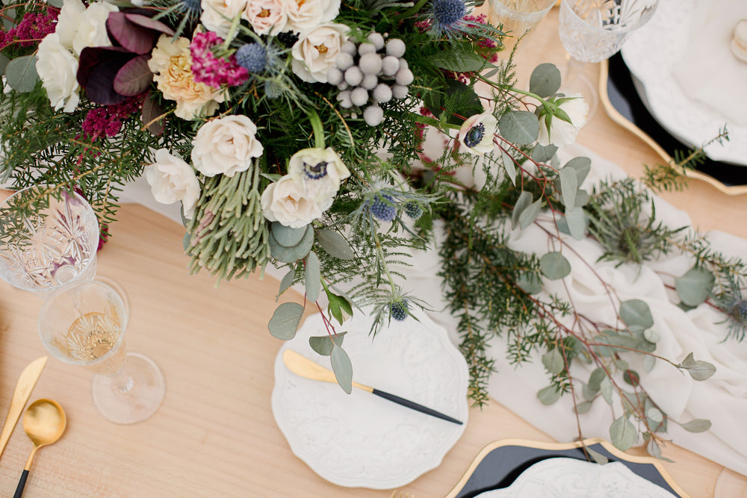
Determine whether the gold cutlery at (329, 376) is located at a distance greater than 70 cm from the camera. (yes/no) no
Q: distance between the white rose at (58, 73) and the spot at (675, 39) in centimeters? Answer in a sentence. The real-world distance between the white rose at (58, 73) and the spot at (675, 39) is approximately 60.9 cm.
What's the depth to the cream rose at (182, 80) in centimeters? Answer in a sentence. The distance from the camera to the cream rose at (182, 80) comes out to 31.7 cm.
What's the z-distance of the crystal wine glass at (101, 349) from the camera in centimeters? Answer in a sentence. From the viewpoint of this photo, the crystal wine glass at (101, 349) is 44.5 cm away.
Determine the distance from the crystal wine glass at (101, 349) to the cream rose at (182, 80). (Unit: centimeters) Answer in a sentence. The 3D distance between the crystal wine glass at (101, 349) and the cream rose at (182, 80) comes to 24.9 cm.
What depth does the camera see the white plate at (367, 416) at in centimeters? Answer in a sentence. From the lens, the white plate at (367, 416) is about 48.5 cm away.
